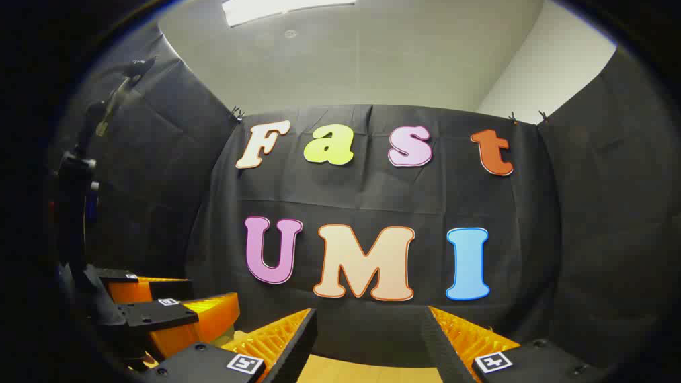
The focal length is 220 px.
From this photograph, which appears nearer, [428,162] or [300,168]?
[428,162]

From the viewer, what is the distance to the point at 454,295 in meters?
0.59

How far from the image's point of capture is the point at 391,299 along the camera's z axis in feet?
2.15

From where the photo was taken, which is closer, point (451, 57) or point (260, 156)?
point (260, 156)

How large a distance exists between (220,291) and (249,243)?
1.093 feet

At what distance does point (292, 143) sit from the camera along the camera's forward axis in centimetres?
111.7

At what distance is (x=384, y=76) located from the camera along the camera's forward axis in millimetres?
2257

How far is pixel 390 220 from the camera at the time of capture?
80.7cm

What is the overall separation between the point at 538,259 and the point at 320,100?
119.40 inches

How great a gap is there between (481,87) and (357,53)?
5.265 ft

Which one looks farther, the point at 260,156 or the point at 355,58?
the point at 355,58

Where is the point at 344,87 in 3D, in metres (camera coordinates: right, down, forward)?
(0.003, -1.542, 2.494)

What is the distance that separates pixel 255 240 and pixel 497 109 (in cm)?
258.8

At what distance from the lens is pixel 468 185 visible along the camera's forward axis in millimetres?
794

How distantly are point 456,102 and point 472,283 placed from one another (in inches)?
110.35

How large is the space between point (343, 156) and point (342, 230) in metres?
0.40

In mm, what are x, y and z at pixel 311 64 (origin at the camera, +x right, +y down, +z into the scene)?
(-406, -1736, 2144)

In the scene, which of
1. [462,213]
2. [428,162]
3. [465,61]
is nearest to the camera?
[462,213]

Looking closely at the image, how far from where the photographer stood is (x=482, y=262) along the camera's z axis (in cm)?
62.2

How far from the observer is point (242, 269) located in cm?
84.5

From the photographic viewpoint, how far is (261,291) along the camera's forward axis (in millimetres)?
782

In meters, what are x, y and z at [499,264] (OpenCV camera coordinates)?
(0.589, 0.298, 0.595)

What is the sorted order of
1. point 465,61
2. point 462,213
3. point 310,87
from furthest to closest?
1. point 310,87
2. point 465,61
3. point 462,213
